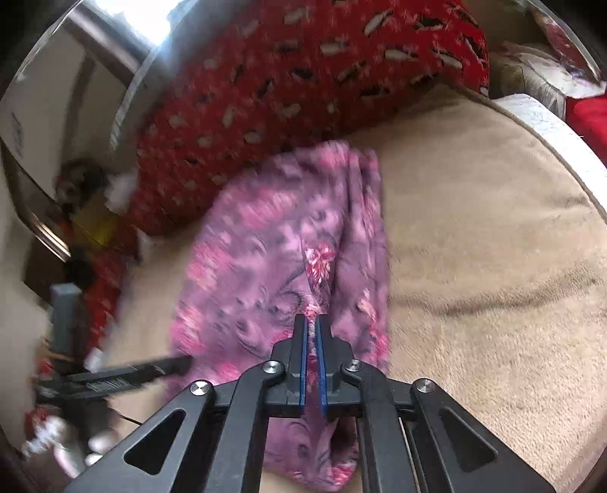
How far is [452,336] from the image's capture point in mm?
100

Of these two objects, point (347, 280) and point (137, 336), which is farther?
point (137, 336)

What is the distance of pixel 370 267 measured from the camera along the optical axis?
144mm

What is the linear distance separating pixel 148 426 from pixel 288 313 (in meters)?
0.101

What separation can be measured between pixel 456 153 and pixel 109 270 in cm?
121.6

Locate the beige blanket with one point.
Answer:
(493, 265)

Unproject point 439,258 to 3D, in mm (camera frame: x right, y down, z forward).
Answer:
(83, 1, 128)

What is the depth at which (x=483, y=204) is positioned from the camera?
0.123 meters

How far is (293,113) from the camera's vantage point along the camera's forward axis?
32.6 cm

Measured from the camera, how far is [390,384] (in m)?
0.072

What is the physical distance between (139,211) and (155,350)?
1.654ft

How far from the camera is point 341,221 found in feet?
0.530

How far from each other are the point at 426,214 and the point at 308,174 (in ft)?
0.386

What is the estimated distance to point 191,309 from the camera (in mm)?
206

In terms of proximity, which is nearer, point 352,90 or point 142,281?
point 352,90

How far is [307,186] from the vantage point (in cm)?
20.7

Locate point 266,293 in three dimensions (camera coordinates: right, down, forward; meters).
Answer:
(-0.026, 0.024, 0.151)

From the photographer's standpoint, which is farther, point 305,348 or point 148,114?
point 148,114
